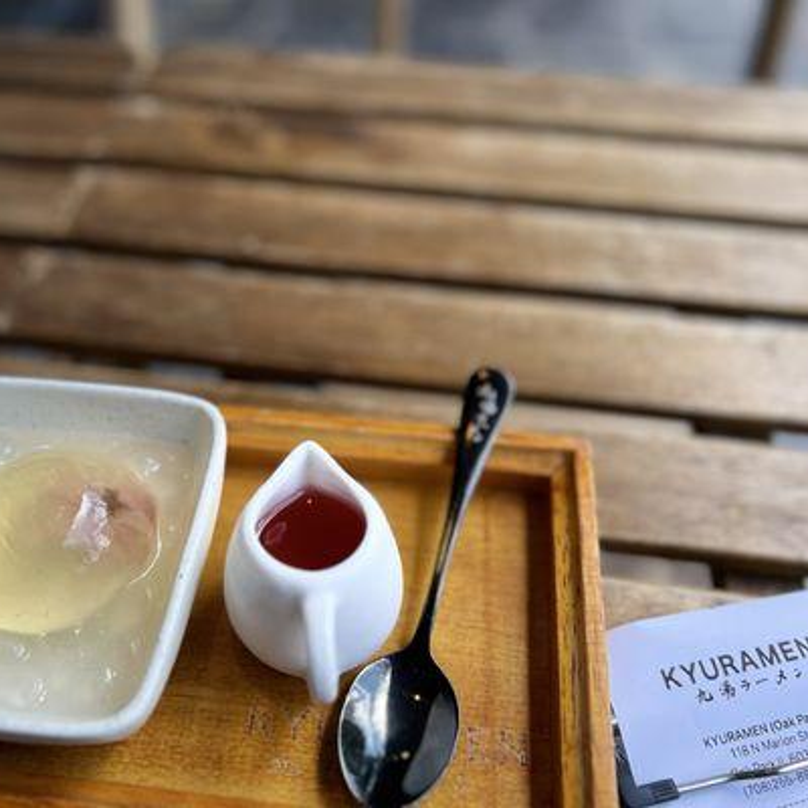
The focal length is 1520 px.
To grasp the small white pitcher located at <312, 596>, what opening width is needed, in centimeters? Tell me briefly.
5.0 centimetres
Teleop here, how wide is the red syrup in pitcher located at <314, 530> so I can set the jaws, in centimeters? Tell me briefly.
roughly 3.2 centimetres
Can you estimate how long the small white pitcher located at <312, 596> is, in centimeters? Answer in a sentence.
It's 7.3 centimetres long.
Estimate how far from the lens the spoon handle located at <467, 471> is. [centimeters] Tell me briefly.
49.9 centimetres, roughly.
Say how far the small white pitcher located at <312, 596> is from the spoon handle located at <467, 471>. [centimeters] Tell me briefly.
10.1 centimetres
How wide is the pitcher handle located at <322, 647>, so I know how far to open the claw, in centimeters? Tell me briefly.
roughly 0.8 centimetres
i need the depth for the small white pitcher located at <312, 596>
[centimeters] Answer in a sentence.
I'd estimate 41.7 centimetres.
